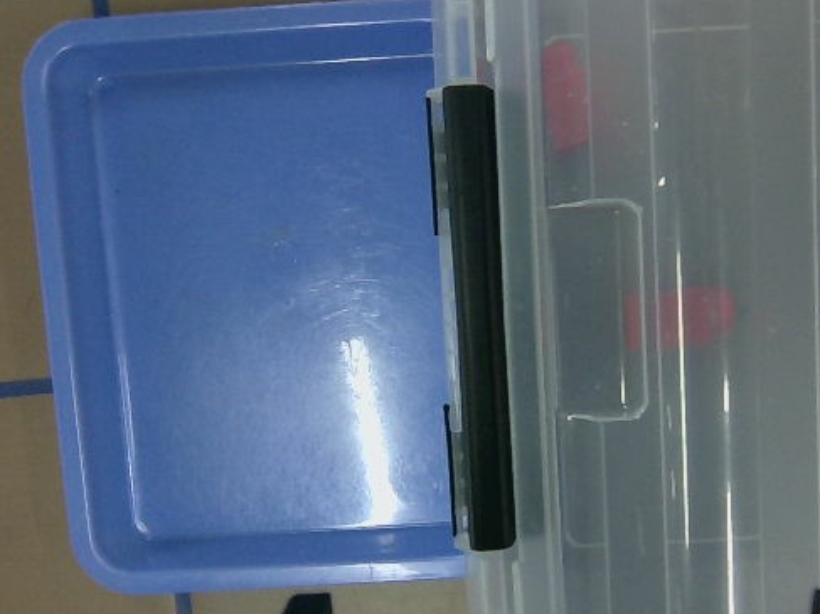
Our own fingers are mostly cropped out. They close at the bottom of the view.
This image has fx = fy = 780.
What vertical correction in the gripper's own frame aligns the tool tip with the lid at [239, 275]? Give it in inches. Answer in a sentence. Move the gripper 2.0 inches up.
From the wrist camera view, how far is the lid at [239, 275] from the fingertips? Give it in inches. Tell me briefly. Close to 14.4 inches.
